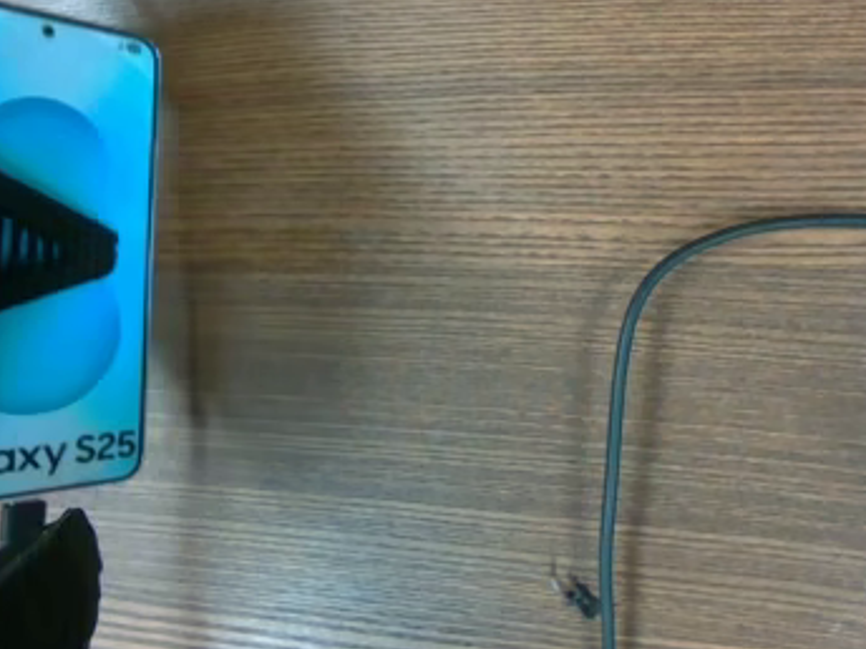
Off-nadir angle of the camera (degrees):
18°
